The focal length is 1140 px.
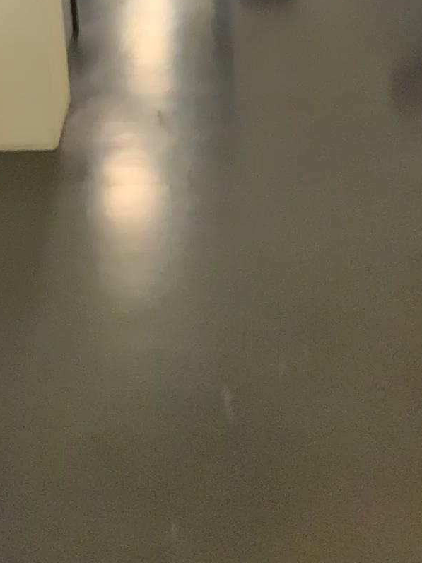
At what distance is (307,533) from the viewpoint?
2131 millimetres

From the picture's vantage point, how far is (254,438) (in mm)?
2386

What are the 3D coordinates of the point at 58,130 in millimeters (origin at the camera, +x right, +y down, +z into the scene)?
(-518, -511, 3828)

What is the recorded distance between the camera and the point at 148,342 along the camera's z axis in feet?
8.86

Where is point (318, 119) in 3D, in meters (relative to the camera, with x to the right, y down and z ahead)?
(0.37, -0.56, 3.92)

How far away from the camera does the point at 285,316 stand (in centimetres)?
279

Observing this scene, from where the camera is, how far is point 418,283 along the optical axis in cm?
290

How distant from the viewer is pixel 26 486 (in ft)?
7.44

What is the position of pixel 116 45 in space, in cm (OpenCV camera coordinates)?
(-40, -99, 469)

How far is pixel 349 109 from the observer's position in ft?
13.1

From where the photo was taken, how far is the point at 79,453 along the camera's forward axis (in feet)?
7.72

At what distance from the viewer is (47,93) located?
12.1 feet
